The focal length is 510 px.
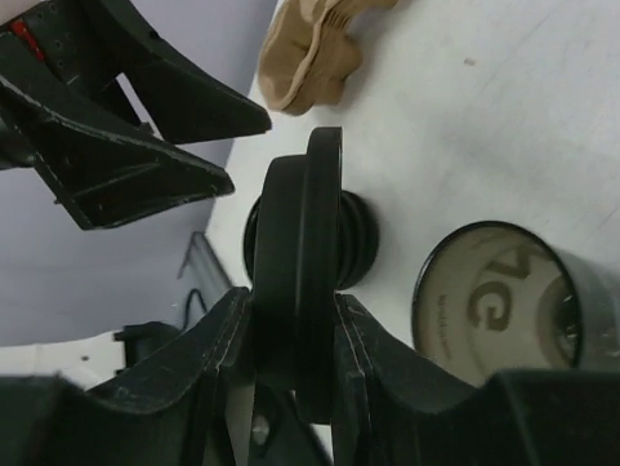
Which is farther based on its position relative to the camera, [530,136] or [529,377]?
[530,136]

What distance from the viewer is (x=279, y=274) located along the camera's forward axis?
0.395ft

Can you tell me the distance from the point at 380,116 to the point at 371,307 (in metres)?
0.169

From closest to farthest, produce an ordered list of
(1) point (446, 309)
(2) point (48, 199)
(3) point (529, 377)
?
1. (3) point (529, 377)
2. (1) point (446, 309)
3. (2) point (48, 199)

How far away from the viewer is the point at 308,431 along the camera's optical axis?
1.594 ft

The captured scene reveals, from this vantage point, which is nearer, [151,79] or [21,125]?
[21,125]

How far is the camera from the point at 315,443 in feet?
1.563

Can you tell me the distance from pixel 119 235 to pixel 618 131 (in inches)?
26.87

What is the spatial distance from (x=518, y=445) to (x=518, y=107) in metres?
0.337

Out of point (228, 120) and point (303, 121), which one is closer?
point (228, 120)

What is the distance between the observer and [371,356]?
89 mm

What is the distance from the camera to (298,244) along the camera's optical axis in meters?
0.120

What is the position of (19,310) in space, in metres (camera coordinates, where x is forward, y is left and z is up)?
(0.764, 0.443, -0.118)

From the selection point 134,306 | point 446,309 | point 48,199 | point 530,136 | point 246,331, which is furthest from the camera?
point 134,306

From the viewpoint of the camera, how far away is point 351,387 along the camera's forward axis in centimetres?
9.0

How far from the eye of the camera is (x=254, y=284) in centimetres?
12.3

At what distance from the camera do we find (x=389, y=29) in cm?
46.1

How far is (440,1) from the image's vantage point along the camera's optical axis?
0.409m

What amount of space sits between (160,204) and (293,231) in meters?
0.150

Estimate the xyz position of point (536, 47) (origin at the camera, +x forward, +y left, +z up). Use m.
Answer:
(0.327, -0.148, 0.121)

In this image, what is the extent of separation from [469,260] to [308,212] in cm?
16.1

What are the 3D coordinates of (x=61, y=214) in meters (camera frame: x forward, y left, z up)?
(0.722, 0.361, 0.026)

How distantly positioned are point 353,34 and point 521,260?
33.2 centimetres
